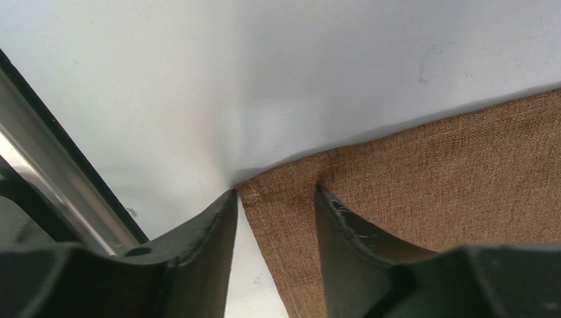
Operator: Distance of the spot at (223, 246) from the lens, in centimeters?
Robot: 10.8 cm.
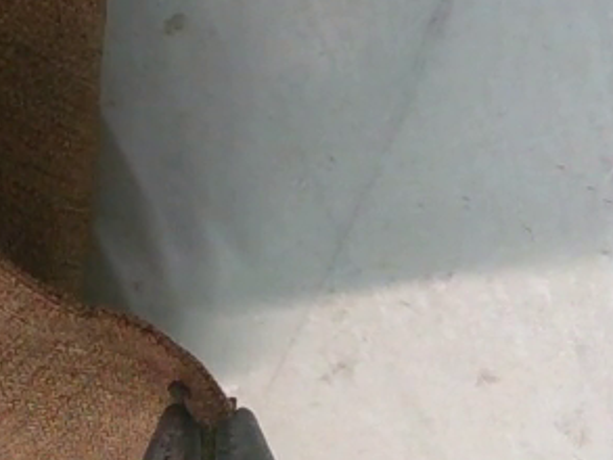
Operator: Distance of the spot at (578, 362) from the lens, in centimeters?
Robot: 14.6 cm.
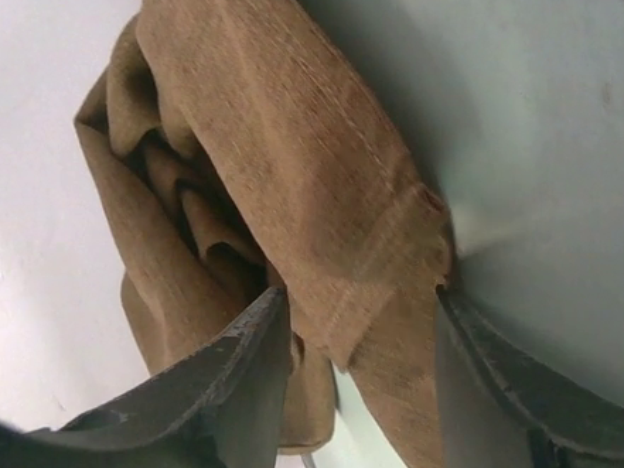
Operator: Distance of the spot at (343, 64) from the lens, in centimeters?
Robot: 12.6 cm.
